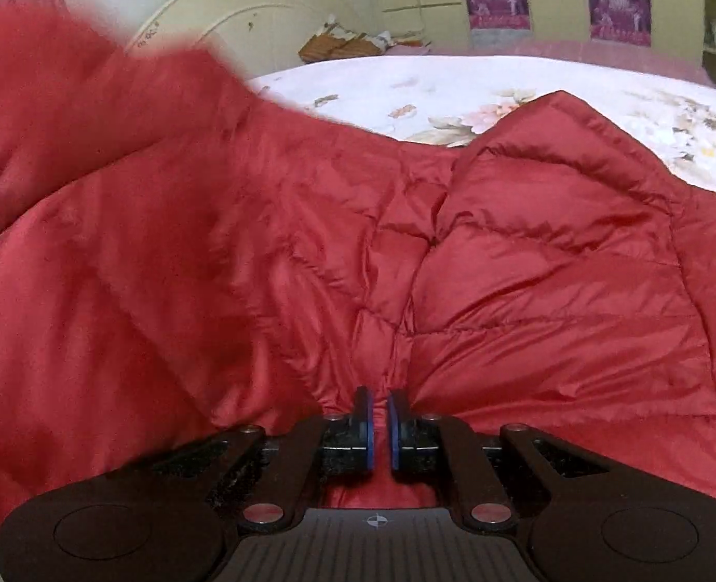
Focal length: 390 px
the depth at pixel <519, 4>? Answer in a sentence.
The depth of pixel <519, 4> is 1.64 m.

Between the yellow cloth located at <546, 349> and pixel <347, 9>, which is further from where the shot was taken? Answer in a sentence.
I'd need a view that shows the yellow cloth, and this one doesn't.

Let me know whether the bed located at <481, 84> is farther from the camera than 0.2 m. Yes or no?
yes

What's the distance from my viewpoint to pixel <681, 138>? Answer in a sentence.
From the lens, pixel <681, 138> is about 0.25 m away.

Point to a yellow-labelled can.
I can't spot any yellow-labelled can.

